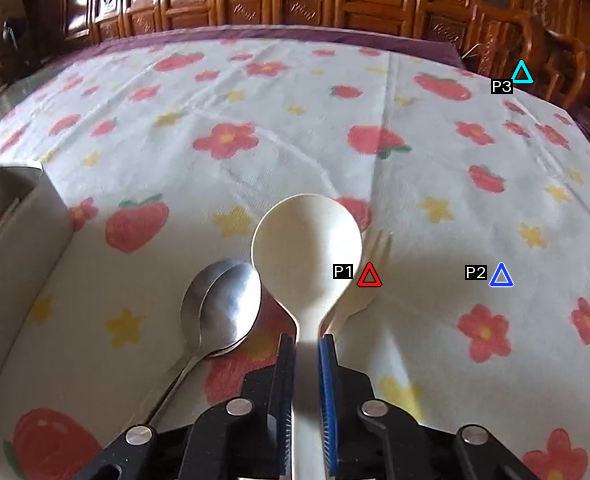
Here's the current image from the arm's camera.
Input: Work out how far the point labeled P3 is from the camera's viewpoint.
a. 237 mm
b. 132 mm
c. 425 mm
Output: c
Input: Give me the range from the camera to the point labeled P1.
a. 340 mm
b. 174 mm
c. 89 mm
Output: b
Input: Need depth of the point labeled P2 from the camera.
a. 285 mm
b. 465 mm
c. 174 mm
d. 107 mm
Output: c
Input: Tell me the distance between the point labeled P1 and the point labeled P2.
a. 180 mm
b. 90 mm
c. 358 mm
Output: b
